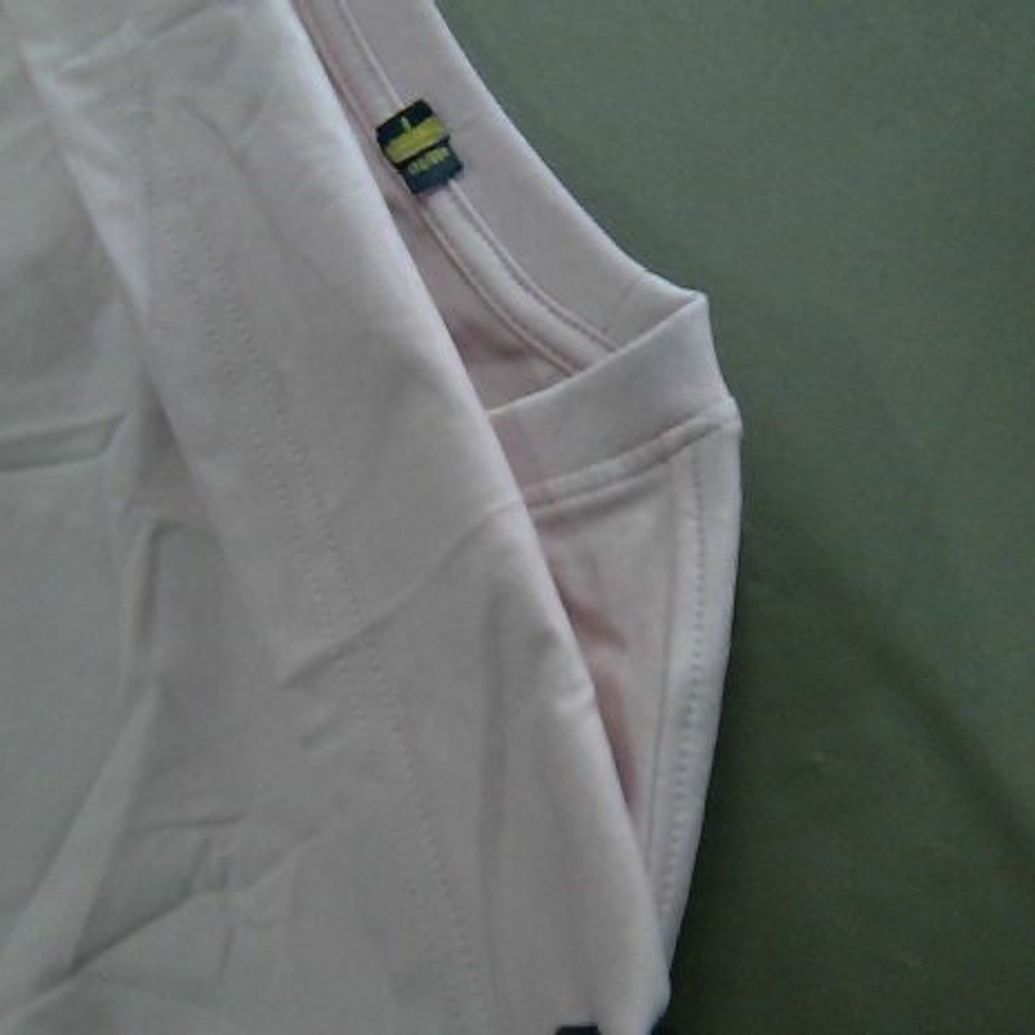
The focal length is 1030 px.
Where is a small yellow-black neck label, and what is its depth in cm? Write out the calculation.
Position in the image: (416, 139)
Opposite edges: (398, 115), (442, 182)
Span in pixels = √((442 - 398)² + (182 - 115)²) = 80 px
True span ≈ 1.6 cm
Distance from the camera = focal length × true span / span in pixels = 1030 × 1.6 / 80 = 20.6 cm
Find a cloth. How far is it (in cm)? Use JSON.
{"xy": [275, 500], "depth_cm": 19.2}
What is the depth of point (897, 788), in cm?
19.2
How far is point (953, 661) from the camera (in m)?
0.193
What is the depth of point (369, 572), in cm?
18.4
